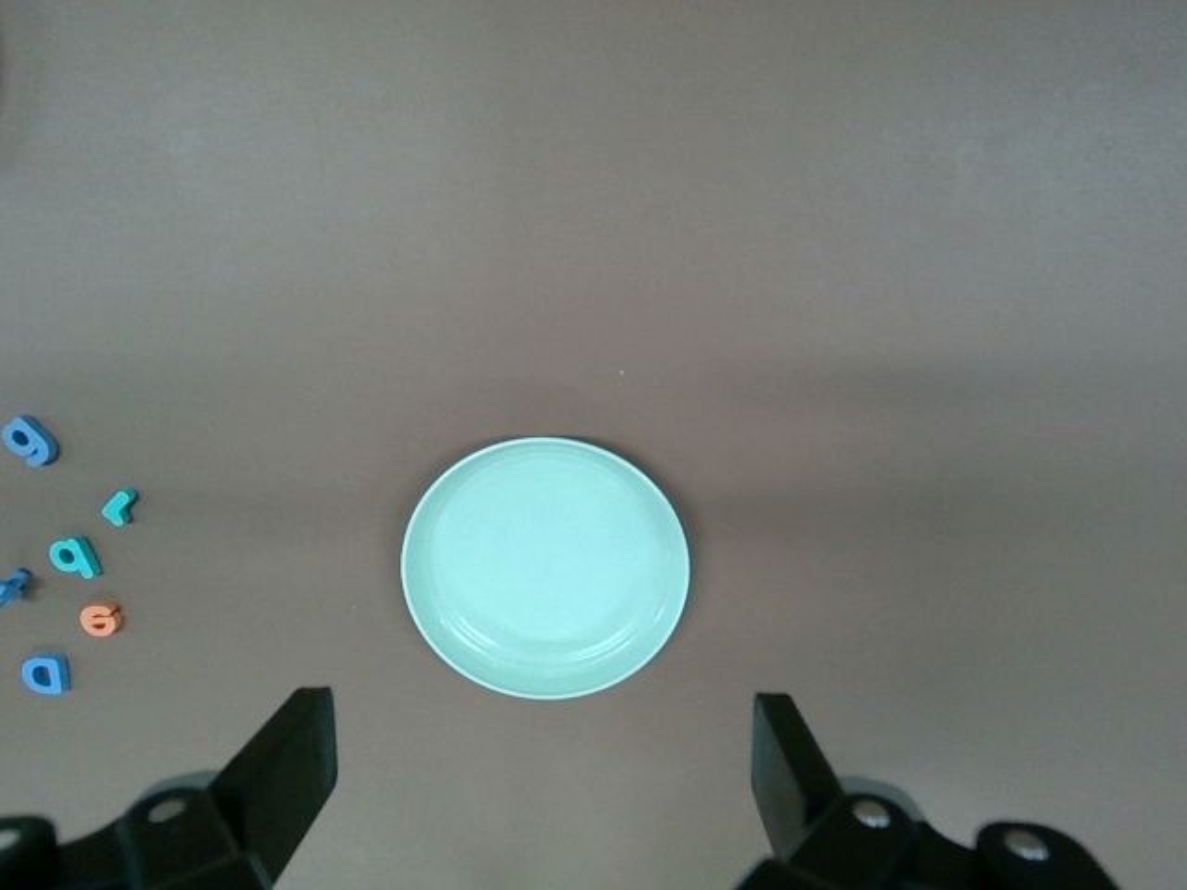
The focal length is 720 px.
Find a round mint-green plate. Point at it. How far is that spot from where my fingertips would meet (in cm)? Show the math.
Where the fingertips would meet: at (550, 709), depth ≈ 16.4 cm
Round mint-green plate: at (546, 560), depth ≈ 51.6 cm
Forward = object depth - fingertip depth = 51.6 - 16.4 = 35.2 cm
Right of the fingertips ≈ -2.6 cm
Down from the fingertips ≈ 2.1 cm
Distance = sqrt(forward^2 + right^2 + down^2) = sqrt(35.2^2 + (-2.6)^2 + 2.1^2) = 35.4 cm
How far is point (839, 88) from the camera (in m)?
0.43
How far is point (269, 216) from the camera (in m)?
0.46
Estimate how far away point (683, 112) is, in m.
0.44
